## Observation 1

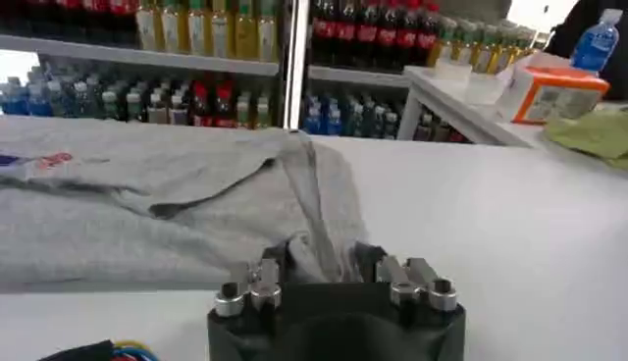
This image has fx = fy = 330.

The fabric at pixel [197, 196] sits 25.7cm from the camera.
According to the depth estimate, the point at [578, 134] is 49.5cm from the camera.
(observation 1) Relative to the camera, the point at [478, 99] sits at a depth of 72.5cm.
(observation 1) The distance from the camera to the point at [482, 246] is 26.3cm.
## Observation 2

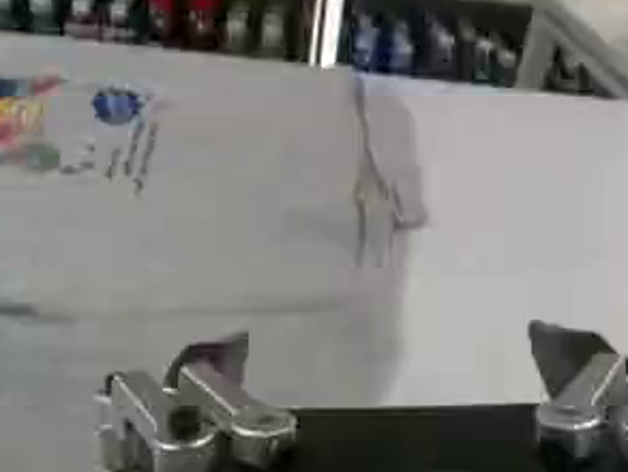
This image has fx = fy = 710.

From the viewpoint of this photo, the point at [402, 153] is 51.8cm away.
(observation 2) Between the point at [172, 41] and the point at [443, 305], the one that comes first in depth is the point at [443, 305].
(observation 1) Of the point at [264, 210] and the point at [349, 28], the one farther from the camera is the point at [349, 28].
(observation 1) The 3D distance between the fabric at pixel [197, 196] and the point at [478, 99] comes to 68.6cm.
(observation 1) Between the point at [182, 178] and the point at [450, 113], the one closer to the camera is the point at [182, 178].
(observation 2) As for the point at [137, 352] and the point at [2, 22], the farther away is the point at [2, 22].
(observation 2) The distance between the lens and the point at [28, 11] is 136.1cm.
